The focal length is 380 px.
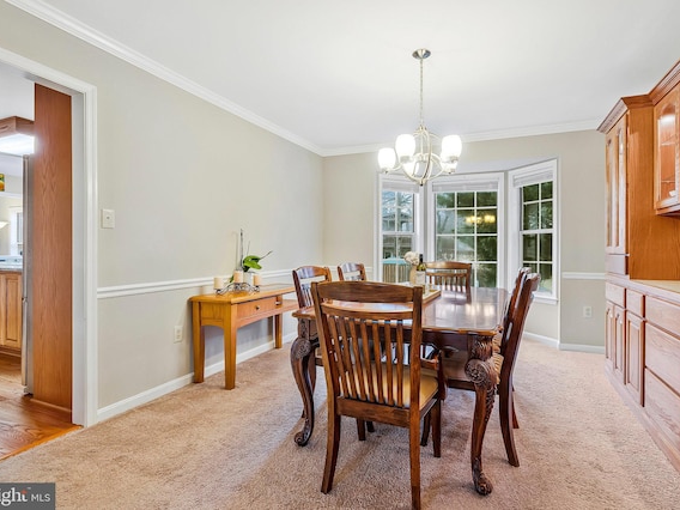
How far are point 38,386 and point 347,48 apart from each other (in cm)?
317

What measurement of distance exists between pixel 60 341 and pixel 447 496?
256cm

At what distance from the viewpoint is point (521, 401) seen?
270 centimetres

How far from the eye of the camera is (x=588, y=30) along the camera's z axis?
2.29 m

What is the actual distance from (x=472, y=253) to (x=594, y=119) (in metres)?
2.01

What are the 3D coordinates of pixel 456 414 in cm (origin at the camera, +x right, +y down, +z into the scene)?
(78, 106, 250)

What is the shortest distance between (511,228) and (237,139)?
343 centimetres

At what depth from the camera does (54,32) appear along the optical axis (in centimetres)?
225

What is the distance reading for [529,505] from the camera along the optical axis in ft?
5.28

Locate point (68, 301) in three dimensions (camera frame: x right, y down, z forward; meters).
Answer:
(-1.76, 0.30, 2.56)

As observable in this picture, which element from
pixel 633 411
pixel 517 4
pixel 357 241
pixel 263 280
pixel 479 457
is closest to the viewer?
pixel 479 457

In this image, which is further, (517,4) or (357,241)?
(357,241)

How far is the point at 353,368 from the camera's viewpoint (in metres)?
1.69

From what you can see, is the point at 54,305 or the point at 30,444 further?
the point at 54,305

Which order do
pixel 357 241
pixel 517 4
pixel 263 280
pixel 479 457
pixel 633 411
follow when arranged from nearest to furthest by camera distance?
1. pixel 479 457
2. pixel 517 4
3. pixel 633 411
4. pixel 263 280
5. pixel 357 241

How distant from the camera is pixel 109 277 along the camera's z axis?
2.55 metres

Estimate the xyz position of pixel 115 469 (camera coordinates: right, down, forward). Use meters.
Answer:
(-1.11, 1.07, 1.95)

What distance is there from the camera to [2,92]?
3226mm

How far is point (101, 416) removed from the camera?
2.48 meters

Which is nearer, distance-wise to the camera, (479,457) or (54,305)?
(479,457)

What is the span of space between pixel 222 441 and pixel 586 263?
384 centimetres

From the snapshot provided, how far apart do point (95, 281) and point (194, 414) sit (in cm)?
106

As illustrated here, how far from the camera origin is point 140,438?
226cm
